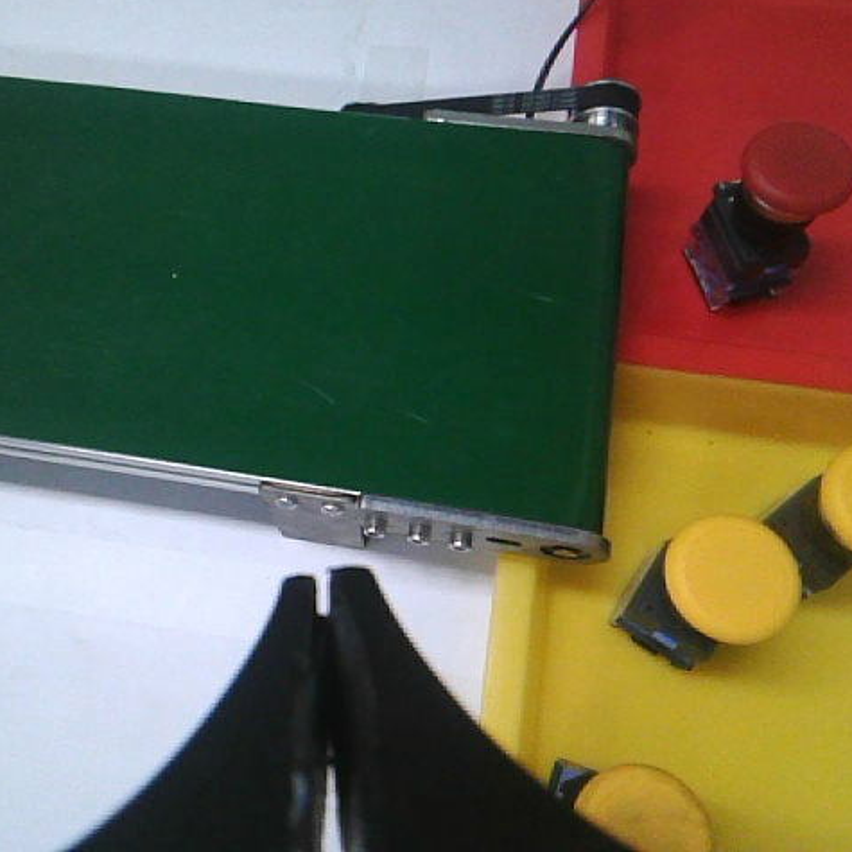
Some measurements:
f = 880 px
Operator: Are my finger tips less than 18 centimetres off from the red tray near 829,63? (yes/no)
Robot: no
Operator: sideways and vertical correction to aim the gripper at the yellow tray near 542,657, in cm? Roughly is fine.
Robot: right: 8 centimetres and down: 13 centimetres
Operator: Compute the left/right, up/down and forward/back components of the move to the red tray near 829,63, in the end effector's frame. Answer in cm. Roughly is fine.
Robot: right: 23 centimetres, up: 7 centimetres and forward: 35 centimetres
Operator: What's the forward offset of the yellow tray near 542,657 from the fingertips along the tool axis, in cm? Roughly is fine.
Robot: around 17 centimetres
